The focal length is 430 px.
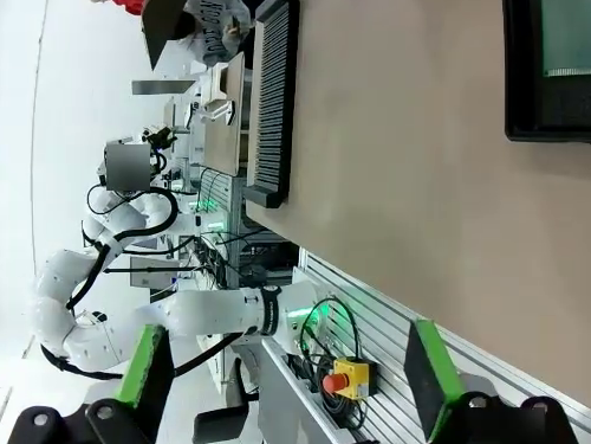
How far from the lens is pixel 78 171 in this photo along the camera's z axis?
467.8 cm

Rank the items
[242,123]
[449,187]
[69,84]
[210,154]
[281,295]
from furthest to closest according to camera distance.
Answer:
[69,84], [210,154], [242,123], [281,295], [449,187]

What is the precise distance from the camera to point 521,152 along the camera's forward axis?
34.6cm

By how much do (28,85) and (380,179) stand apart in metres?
5.184

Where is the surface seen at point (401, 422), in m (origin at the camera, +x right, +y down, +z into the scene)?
(0.208, 0.387, 0.746)

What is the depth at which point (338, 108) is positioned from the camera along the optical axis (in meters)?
0.683

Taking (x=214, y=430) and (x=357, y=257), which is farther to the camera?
(x=214, y=430)

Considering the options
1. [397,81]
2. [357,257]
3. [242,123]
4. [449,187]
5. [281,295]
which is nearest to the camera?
[449,187]

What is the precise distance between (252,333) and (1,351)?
4.411 metres

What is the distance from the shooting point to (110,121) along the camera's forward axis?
472.1cm

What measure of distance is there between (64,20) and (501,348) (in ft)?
18.192

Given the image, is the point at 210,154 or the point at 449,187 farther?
the point at 210,154

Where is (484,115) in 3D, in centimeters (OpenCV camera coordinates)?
(19.0, -10.5, 38.8)

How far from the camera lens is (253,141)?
44.70 inches

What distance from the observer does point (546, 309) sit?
316mm

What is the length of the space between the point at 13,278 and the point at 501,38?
5.688m

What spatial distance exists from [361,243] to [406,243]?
0.369 feet

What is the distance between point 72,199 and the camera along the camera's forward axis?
4708 mm

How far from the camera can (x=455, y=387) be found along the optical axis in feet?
0.347

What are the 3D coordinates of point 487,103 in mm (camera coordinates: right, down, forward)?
(193, -116, 383)

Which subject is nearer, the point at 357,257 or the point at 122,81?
the point at 357,257

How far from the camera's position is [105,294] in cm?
452.8

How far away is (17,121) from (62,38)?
3.782 feet
